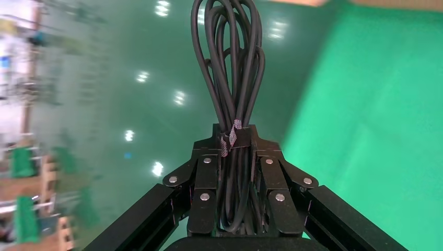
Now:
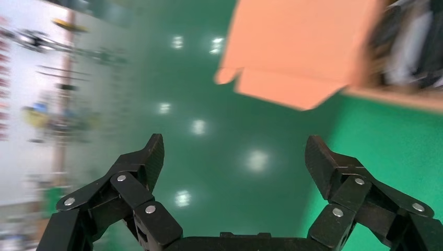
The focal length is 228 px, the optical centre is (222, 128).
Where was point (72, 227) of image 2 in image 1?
on the gripper
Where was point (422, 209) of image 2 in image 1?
on the gripper
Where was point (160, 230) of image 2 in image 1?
on the gripper
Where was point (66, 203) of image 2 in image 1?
on the gripper
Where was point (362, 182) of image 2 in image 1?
on the gripper
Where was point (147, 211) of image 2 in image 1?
on the gripper
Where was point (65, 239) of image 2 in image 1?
on the gripper
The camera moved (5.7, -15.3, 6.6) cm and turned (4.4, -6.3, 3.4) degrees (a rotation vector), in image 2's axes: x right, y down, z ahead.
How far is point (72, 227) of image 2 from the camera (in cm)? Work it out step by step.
In image 1: it moves with the camera, so can't triangulate
Depth ≈ 7.9 cm
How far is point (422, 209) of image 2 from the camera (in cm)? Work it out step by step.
In image 1: it moves with the camera, so can't triangulate
Depth ≈ 9.0 cm
